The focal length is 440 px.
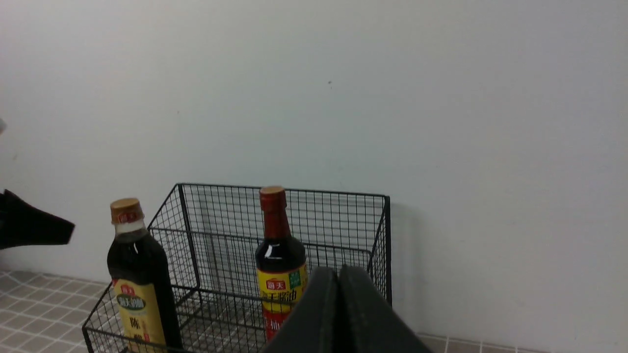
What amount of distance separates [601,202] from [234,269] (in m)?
0.578

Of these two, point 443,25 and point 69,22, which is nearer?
point 443,25

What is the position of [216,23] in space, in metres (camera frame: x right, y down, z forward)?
(-0.157, -0.235, 0.652)

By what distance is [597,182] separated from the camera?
54.7 centimetres

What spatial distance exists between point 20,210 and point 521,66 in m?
0.564

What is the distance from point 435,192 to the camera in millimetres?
623

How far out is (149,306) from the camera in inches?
22.05

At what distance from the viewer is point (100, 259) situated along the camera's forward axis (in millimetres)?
923

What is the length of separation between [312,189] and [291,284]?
7.18 inches

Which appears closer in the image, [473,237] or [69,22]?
[473,237]

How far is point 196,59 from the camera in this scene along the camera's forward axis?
684 mm

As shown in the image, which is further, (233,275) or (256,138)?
(233,275)

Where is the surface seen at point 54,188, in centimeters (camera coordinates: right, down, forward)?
(-53.8, 0.8, 89.4)

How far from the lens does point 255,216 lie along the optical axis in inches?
29.35

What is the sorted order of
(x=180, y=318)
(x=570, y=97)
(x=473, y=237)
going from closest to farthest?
(x=570, y=97) < (x=473, y=237) < (x=180, y=318)

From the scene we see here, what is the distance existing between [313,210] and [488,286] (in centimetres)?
28.0

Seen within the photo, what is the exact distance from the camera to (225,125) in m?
0.706

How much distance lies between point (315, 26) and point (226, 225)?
0.367 meters

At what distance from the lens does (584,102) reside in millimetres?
524

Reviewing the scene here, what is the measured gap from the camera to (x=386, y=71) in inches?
23.27

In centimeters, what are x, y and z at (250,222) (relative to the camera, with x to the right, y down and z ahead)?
(-12.3, 6.5, 75.4)

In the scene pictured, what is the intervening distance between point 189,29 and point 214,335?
48.8 centimetres

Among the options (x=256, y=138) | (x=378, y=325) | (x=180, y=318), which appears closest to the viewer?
(x=378, y=325)
